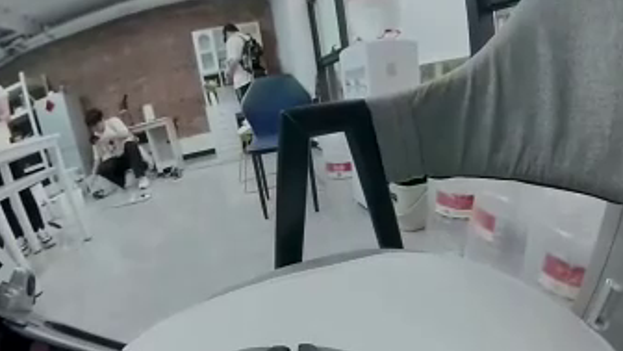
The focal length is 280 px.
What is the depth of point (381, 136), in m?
0.346
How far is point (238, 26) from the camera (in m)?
3.870
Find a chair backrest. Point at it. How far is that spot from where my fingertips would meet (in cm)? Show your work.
Where the fingertips would meet: pixel (276, 338), depth ≈ 10.7 cm
Chair backrest: pixel (269, 97), depth ≈ 179.4 cm
Forward = object depth - fingertip depth = 179.4 - 10.7 = 168.7 cm
Right of the fingertips ≈ -15.5 cm
Down from the fingertips ≈ -78.8 cm
Straight-line distance = √(forward² + right² + down²) = √(168.7² + (-15.5)² + (-78.8)²) = 186.8 cm
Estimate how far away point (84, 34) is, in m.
3.403
